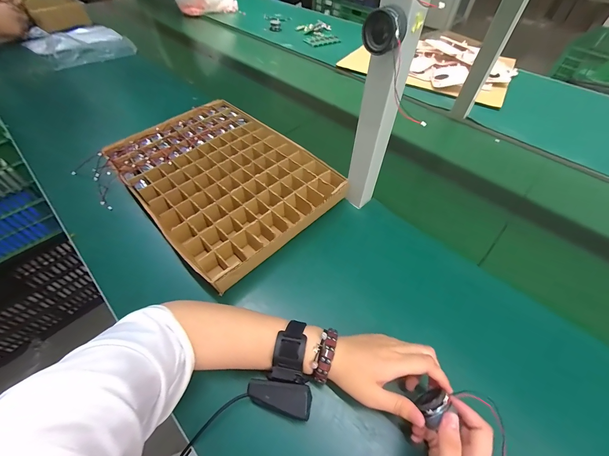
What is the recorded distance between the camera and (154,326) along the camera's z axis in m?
0.283

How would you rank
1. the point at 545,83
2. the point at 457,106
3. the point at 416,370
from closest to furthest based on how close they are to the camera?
the point at 416,370 < the point at 457,106 < the point at 545,83

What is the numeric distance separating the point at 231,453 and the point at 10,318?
114.9 cm

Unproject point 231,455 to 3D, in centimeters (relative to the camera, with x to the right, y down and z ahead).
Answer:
(-8.0, 24.9, 29.0)

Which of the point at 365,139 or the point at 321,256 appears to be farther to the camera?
the point at 321,256

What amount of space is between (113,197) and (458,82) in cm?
87.8

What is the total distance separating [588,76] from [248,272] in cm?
255.3

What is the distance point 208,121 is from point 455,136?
2.069 ft

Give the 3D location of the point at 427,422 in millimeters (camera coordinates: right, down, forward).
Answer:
(120, 190, 258)

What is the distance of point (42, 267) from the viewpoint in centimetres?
91.6

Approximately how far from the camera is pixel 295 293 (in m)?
0.469

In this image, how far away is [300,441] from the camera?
11.59 inches

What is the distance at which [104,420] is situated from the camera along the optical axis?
0.608 feet

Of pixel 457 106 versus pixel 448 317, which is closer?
pixel 448 317

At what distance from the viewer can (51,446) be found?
0.157 meters

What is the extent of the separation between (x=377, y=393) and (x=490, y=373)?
0.230m

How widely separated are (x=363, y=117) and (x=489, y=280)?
0.328 metres

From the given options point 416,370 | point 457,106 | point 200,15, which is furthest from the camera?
point 200,15

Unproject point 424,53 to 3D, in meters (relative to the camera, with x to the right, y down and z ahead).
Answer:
(0.371, -0.541, 0.821)

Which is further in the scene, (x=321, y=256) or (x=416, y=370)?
(x=321, y=256)

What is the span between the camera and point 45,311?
39.33 inches

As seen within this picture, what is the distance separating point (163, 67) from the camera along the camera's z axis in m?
1.329

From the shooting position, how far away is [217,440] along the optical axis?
29.7cm
